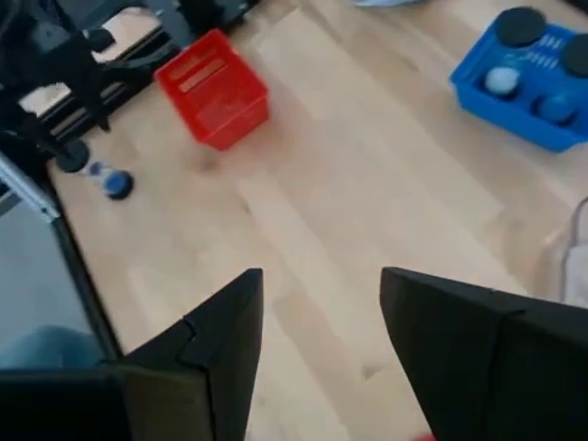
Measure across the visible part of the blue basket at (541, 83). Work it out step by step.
Actual span ≈ 12.1 cm
Edges: (517, 133), (568, 30)
Apparent span = √((568 − 517)² + (133 − 30)²) = 115 px
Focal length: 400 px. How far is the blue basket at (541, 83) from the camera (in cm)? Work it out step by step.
Depth = focal length × actual span / apparent span = 400 × 12.1 / 115 = 42.1 cm
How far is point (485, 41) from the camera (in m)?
0.45
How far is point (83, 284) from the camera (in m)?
0.54
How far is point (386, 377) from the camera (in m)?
0.41
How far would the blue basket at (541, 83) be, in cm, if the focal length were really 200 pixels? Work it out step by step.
Depth = focal length × actual span / apparent span = 200 × 12.1 / 115 = 21.0 cm
